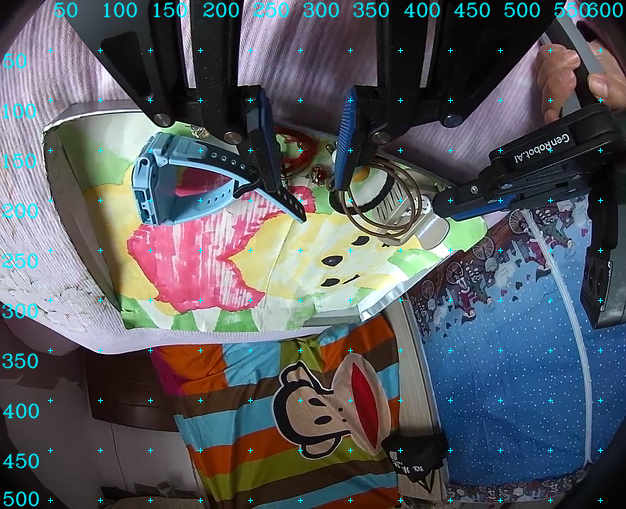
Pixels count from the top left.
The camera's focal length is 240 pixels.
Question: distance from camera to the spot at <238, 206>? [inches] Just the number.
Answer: 6.8

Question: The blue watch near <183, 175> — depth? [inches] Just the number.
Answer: 5.5

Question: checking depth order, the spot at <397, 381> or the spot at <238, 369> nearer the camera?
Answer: spot at <238, 369>

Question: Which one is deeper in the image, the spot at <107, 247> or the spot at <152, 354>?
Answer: spot at <152, 354>

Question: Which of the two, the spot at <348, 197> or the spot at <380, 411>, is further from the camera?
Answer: spot at <380, 411>

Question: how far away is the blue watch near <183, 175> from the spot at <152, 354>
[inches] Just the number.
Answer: 47.4

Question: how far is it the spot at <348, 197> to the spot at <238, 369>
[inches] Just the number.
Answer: 43.2

